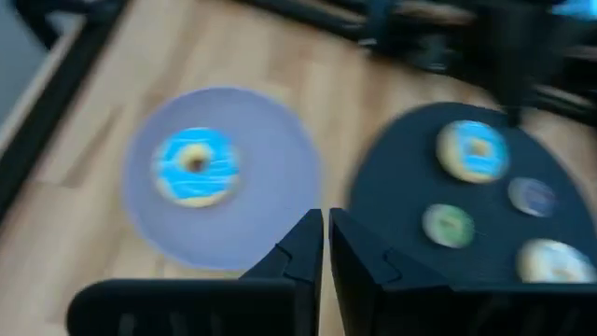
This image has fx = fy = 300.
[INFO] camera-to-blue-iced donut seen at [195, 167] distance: 11.7 inches
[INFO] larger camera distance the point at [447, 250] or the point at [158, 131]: The point at [447, 250]
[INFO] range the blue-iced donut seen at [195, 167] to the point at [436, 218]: 11.0 inches
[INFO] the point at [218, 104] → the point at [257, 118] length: 1.8 inches
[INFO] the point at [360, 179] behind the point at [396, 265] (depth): 11.8 inches
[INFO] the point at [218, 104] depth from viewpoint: 13.3 inches
